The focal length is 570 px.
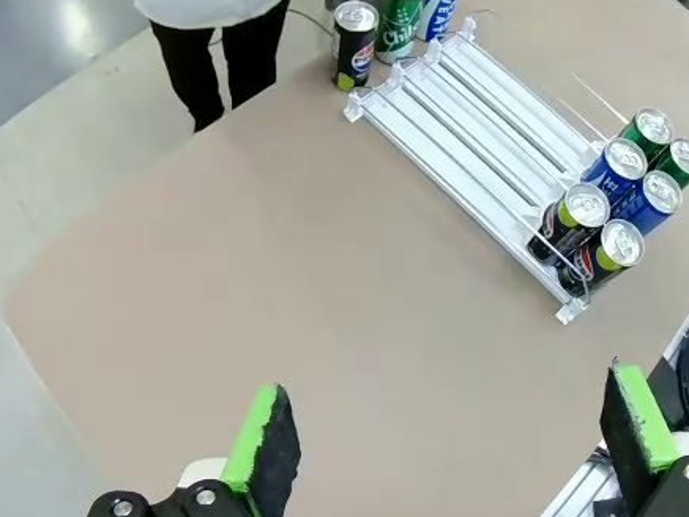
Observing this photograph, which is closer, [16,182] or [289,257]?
[289,257]

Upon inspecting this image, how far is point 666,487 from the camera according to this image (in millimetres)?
87

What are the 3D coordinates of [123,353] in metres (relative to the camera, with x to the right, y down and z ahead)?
(-0.242, 0.103, 0.585)

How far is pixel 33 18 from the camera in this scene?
1.906m

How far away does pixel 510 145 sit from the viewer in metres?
0.714

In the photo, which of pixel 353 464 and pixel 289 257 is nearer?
pixel 353 464

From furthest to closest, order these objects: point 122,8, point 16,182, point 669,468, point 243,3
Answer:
1. point 122,8
2. point 16,182
3. point 243,3
4. point 669,468

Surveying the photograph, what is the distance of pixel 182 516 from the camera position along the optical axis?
105 millimetres

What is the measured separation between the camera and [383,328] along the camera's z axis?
619mm

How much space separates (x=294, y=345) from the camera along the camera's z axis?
1.984 feet

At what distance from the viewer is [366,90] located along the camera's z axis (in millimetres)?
728

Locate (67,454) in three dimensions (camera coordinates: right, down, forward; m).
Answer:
(-0.767, 0.527, 1.369)

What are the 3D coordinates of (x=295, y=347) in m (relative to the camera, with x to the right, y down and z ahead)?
(-0.053, 0.095, 0.604)

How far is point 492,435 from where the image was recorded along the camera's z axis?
1.912 feet

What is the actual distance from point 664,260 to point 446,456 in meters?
0.394

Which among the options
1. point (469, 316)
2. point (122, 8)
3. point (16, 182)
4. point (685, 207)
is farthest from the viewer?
point (122, 8)

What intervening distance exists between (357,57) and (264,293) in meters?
0.304

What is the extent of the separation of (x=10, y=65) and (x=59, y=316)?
1.723m

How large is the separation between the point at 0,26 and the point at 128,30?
61.1 centimetres

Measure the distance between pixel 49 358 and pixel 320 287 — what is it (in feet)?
1.050

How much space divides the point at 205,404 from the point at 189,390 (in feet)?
0.074

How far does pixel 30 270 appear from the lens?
0.609 metres
